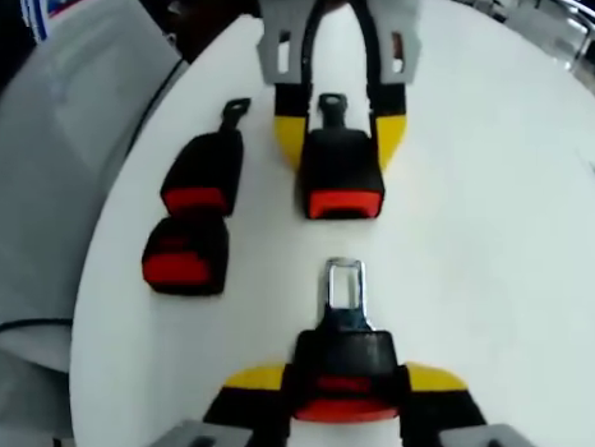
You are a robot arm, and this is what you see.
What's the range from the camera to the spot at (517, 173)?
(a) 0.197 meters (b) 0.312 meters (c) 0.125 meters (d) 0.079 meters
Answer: a
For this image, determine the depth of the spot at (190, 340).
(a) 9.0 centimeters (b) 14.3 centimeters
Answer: b
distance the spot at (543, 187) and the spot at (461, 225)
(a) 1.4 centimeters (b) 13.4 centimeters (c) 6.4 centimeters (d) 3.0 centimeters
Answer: b
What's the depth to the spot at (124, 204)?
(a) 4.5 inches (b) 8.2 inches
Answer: b
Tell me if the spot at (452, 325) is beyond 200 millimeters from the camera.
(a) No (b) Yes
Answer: a
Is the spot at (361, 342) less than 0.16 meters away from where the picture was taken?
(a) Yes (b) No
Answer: a
